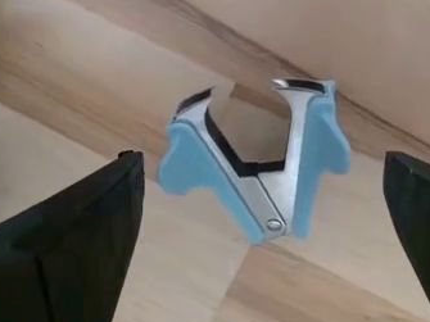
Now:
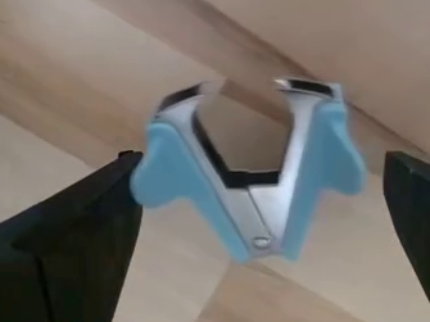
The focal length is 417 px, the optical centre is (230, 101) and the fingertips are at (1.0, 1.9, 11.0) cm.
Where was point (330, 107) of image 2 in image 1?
[320, 100]
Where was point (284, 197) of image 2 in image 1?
[290, 182]
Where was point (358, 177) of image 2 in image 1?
[347, 159]
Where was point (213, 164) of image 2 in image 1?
[227, 157]
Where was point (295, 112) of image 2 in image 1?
[292, 107]
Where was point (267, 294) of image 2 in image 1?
[283, 272]
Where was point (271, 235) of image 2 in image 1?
[282, 217]
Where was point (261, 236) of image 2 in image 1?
[273, 218]
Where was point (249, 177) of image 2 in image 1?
[259, 167]
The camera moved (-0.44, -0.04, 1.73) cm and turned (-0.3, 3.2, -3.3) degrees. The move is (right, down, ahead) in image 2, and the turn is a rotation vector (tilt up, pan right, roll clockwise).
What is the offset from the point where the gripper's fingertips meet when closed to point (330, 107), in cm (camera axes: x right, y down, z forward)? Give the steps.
Same point in image 1: (320, 100)
Lens distortion: small
With the camera's turn undone = (320, 100) rotated by (0.3, -3.2, 3.3) degrees = (296, 102)
Disparity in x = 296 − 330 = -34 px
Pixels from centre = 296 − 230 = 66 px
Depth = (focal length × move right − pixels from centre × move ahead) / disparity = (417 × (-0.44) − 66 × 1.73) / (-34) = (-183.48 − 114.18) / (-34) = -297.66 / (-34) = 8.8 cm
Right of the camera = (x − centre x) × depth / focal length = (330 − 230) × 8.8 / 417 = 2.1 cm
Down from the camera = (y − centre y) × depth / focal length = (107 − 101) × 8.8 / 417 = 0.1 cm
Offset = (right, down, depth) − fingertips = (2.1, 0.1, 8.8) − (1.0, 1.9, 11.0) = (1.1, -1.8, -2.2) cm
Is that point where the fingertips would close? no
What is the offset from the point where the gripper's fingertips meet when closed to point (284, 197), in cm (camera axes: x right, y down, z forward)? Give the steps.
Same point in image 1: (290, 182)
Lens distortion: small
With the camera's turn undone = (290, 182) rotated by (0.3, -3.2, 3.3) degrees = (262, 182)
Disparity in x = 262 − 284 = -22 px
Pixels from centre = 262 − 230 = 32 px
Depth = (focal length × move right − pixels from centre × move ahead) / disparity = (417 × (-0.44) − 32 × 1.73) / (-22) = (-183.48 − 55.36) / (-22) = -238.84 / (-22) = 10.9 cm
Right of the camera = (x − centre x) × depth / focal length = (284 − 230) × 10.9 / 417 = 1.4 cm
Down from the camera = (y − centre y) × depth / focal length = (197 − 101) × 10.9 / 417 = 2.5 cm
Offset = (right, down, depth) − fingertips = (1.4, 2.5, 10.9) − (1.0, 1.9, 11.0) = (0.4, 0.6, -0.1) cm
Is that point where the fingertips would close? yes
